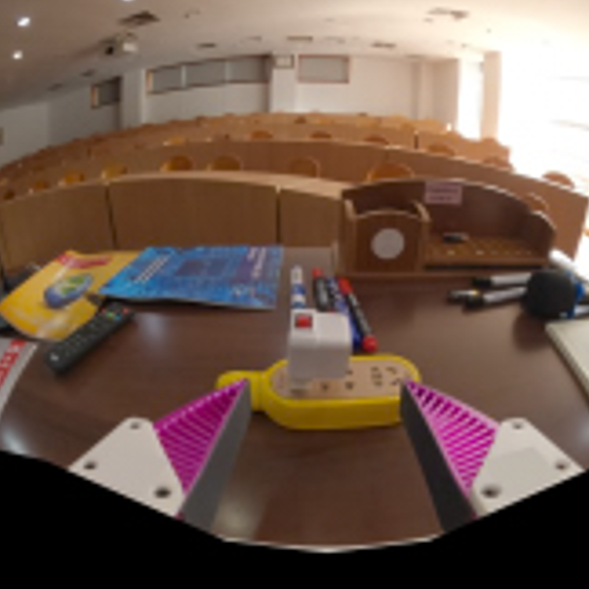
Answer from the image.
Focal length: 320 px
(1) What distance separates pixel x=89, y=85 from the camera, in m? No need to be exact. Answer in JSON.
Solution: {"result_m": 5.0}
(2) Estimate the camera's range to pixel x=194, y=147. Answer in m. No need to be exact. Answer in JSON.
Solution: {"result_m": 3.1}
(3) From the camera's point of view, is pixel x=252, y=150 or pixel x=270, y=449 farther away? Answer in JSON.
Solution: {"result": "pixel x=252, y=150"}
(4) Could you work out the distance between pixel x=89, y=85 and pixel x=252, y=150, in m? No need to be exact. Answer in JSON.
Solution: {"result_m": 6.1}
(5) Give the 3D distance separating pixel x=270, y=449 and pixel x=361, y=165. Answer in m. No need to be exact. Answer in JSON.
Solution: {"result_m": 2.7}
(6) Is pixel x=361, y=165 nearer the camera than pixel x=379, y=198, or is it the reverse? Answer in JSON.
Solution: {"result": "pixel x=379, y=198"}
(7) Can you measure pixel x=194, y=147 to pixel x=379, y=198, in m? No need to be exact. Answer in JSON.
Solution: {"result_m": 3.2}
(8) What's the depth to pixel x=325, y=256, in m? No need to be exact. Answer in JSON.
Solution: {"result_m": 0.6}
